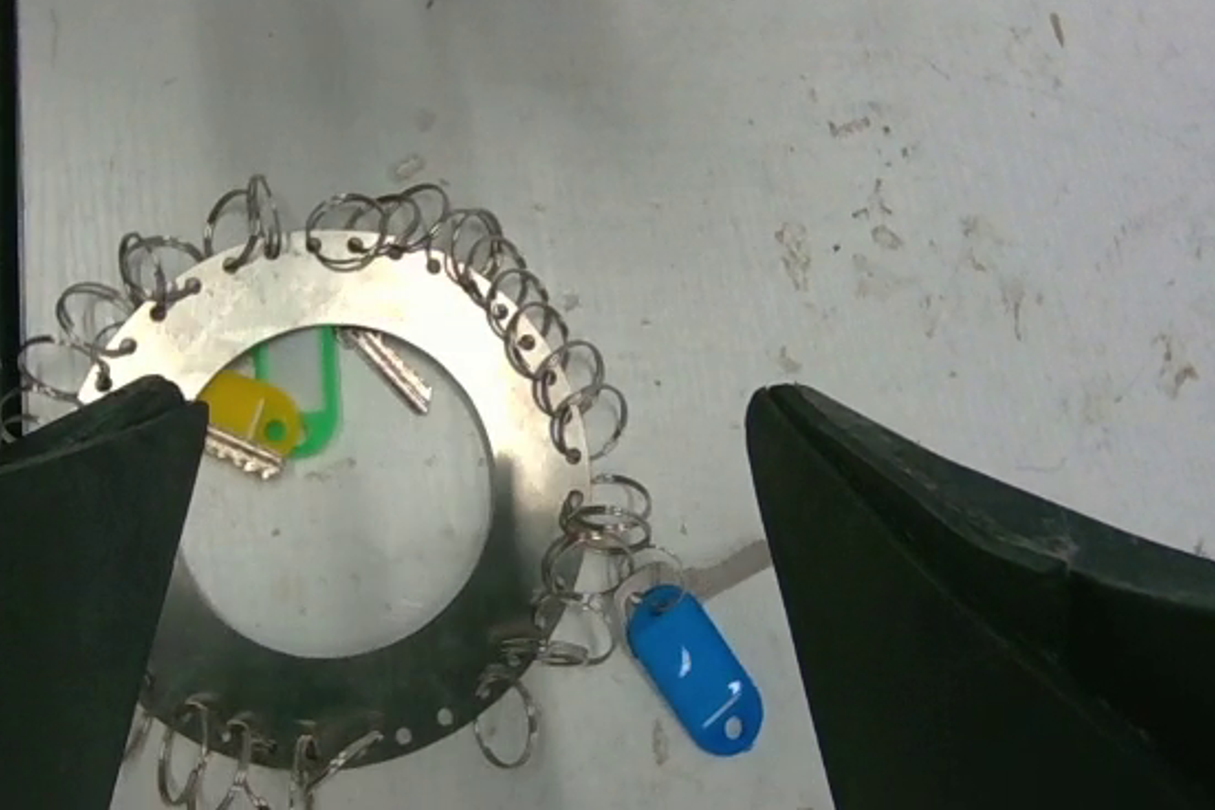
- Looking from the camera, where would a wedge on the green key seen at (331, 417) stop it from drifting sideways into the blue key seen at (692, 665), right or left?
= right
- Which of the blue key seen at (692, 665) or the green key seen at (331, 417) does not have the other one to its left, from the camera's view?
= the green key
